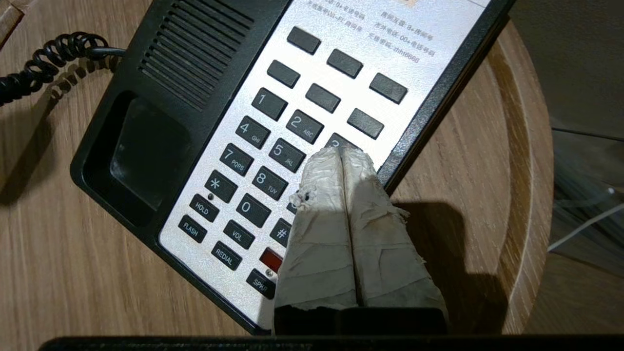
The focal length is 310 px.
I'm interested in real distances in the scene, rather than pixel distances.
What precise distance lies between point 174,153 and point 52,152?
0.364ft

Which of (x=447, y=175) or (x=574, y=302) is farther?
(x=574, y=302)

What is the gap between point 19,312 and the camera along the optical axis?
0.681 feet

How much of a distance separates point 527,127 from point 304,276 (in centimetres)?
14.9

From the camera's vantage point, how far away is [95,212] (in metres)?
0.198

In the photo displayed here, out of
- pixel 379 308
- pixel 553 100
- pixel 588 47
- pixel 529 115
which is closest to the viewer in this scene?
pixel 379 308

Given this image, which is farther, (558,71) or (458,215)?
(558,71)

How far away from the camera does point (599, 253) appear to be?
60.9 cm

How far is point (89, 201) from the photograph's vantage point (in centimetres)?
19.9

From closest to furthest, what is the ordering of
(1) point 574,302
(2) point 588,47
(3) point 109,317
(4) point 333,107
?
1. (4) point 333,107
2. (3) point 109,317
3. (2) point 588,47
4. (1) point 574,302

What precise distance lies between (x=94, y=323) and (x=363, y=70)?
212 millimetres

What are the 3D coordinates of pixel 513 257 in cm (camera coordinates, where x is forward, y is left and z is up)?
(15.6, -9.8, -3.7)

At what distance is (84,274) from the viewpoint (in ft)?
0.648

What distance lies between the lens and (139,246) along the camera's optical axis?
191 millimetres

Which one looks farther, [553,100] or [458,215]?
[553,100]

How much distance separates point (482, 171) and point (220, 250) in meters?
0.135

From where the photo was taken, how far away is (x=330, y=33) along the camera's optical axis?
5.32 inches

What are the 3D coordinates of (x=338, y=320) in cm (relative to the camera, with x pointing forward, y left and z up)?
(6.3, -0.5, -2.8)

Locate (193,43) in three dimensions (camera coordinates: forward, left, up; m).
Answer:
(0.150, 0.056, 0.065)

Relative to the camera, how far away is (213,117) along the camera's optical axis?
0.481 feet

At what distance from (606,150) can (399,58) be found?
0.549 m

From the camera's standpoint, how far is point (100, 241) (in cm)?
19.6

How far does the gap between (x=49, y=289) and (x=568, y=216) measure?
0.708 meters
